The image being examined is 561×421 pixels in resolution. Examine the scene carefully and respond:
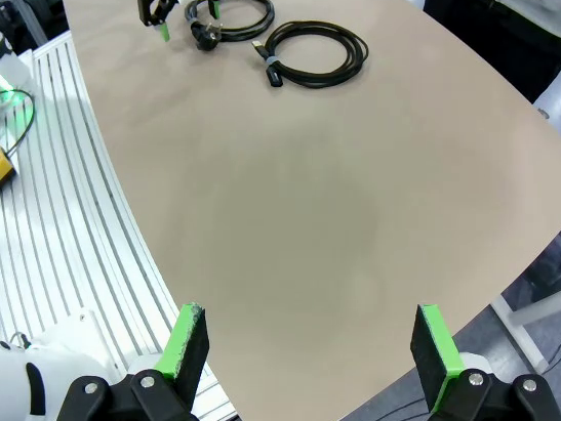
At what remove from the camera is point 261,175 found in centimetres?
44.1

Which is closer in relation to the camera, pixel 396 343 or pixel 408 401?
pixel 396 343

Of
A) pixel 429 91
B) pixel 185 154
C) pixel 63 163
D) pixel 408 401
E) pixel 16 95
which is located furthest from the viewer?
pixel 408 401

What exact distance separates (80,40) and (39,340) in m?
0.55

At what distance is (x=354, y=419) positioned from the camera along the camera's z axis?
1.10 m

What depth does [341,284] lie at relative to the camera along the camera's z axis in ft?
1.25

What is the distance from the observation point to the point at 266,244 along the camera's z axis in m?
0.40

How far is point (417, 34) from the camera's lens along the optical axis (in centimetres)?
56.1

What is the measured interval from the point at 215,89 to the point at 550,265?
1.38 m

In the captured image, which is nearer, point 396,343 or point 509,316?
point 396,343

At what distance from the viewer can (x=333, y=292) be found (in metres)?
0.38

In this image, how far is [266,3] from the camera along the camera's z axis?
0.59m

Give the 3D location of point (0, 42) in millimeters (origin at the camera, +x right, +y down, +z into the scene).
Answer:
(-681, -411, 645)

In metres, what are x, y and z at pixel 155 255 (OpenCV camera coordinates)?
(-0.141, 0.050, 0.401)

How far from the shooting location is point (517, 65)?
2.140ft

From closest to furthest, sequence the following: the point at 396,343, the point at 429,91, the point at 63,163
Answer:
the point at 396,343 → the point at 429,91 → the point at 63,163

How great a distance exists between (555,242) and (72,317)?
1.61m

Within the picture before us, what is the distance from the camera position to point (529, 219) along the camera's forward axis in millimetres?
402

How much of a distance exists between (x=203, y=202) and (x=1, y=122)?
710 mm

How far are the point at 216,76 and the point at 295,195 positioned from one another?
9.20 inches

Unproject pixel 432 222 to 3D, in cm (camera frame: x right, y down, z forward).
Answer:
(17.6, 1.3, 40.6)

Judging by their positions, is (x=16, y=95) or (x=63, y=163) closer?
(x=63, y=163)

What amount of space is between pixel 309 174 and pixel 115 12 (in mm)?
557
